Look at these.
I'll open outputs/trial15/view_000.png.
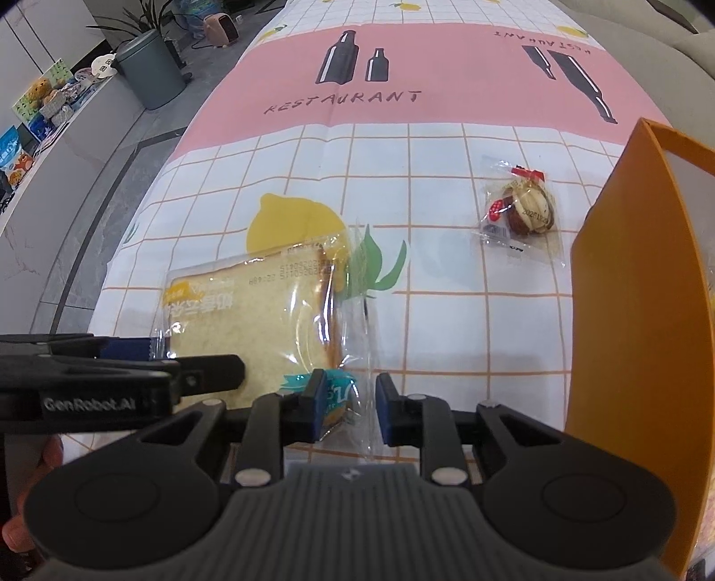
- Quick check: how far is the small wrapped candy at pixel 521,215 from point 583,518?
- approximately 7.4 in
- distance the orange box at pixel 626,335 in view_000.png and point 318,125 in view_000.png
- approximately 11.4 in
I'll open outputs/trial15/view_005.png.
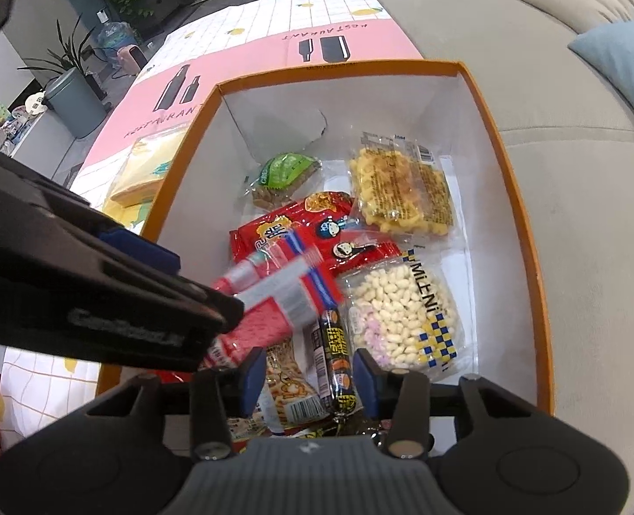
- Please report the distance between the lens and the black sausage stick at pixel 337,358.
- approximately 8.1 in
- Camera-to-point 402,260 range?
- approximately 9.4 in
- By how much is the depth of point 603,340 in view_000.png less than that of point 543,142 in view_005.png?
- 6.7 in
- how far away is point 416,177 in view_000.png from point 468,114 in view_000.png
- approximately 4.0 in
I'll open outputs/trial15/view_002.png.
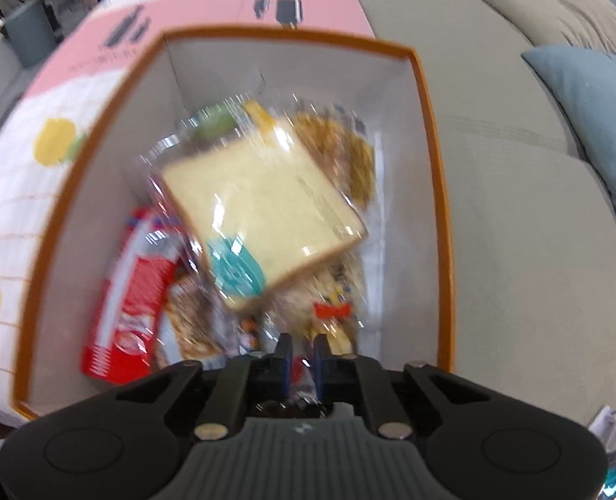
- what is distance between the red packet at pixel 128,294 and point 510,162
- approximately 16.4 in
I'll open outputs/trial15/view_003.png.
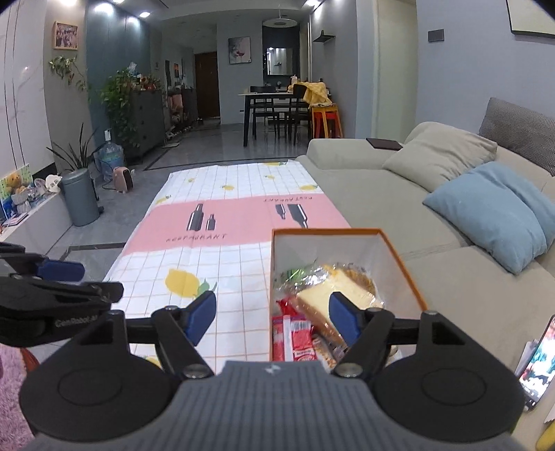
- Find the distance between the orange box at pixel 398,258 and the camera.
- approximately 15.5 in
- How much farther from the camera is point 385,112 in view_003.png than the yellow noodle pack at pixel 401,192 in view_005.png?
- 87.3 in
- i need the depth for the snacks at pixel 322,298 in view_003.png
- approximately 15.6 in
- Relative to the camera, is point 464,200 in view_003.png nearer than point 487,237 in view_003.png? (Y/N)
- N
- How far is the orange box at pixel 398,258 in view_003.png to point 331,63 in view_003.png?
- approximately 136.0 in
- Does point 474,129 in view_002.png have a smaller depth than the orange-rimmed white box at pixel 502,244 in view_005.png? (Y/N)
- N
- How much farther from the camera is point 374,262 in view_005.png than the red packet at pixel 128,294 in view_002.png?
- 2.4 in
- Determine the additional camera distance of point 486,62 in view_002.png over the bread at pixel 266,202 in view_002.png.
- approximately 7.9 in
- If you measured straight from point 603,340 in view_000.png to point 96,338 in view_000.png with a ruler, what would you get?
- approximately 10.8 in
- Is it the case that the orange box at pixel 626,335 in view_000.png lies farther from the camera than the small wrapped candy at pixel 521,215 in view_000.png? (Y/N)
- N
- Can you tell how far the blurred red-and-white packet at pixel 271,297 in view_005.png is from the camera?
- approximately 7.9 in
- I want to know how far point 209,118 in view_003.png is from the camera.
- approximately 214.4 in
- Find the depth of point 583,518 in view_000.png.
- approximately 1.5 in
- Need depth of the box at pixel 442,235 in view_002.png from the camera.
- approximately 5.8 in
